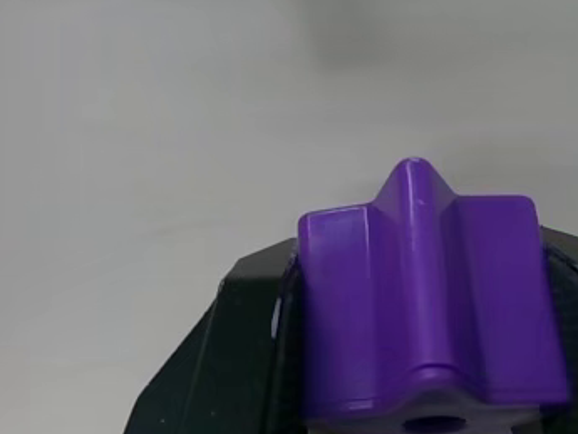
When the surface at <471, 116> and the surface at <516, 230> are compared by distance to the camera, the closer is the surface at <516, 230>.
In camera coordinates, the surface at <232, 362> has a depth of 2.7 inches.
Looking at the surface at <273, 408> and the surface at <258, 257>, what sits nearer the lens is the surface at <273, 408>.
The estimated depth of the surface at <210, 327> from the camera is 2.8 inches.
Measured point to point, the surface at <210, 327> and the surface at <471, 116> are 2.6 inches apart.
